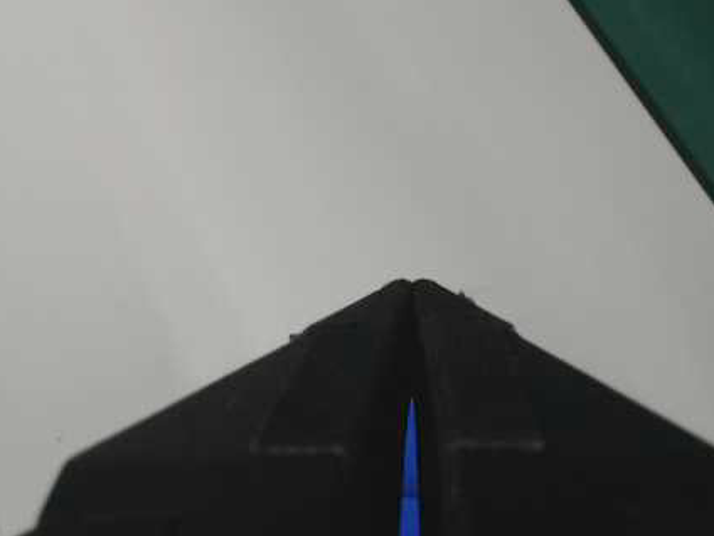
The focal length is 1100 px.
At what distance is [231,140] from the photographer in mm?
355

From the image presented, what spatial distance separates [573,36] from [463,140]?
5.4 centimetres

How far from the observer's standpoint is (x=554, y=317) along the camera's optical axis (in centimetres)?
31.6

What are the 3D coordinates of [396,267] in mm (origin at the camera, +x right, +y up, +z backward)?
(12, 0, -329)

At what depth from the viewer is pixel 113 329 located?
0.33 m

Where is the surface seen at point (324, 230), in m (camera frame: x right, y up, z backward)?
(-0.010, 0.012, -0.337)

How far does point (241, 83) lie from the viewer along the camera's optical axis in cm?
36.4

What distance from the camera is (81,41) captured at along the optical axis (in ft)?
1.24

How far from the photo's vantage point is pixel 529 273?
32.3 centimetres

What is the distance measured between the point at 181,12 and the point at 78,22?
3.6cm

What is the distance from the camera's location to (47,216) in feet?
1.15

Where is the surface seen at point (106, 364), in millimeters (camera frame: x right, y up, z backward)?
(-73, -28, -326)

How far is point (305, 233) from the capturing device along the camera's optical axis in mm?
337

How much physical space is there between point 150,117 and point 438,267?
11.0cm

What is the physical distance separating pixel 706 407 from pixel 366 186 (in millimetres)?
122

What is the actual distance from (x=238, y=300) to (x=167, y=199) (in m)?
0.04

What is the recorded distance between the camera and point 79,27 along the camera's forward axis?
0.38 metres

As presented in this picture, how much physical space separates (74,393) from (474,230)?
5.00 inches
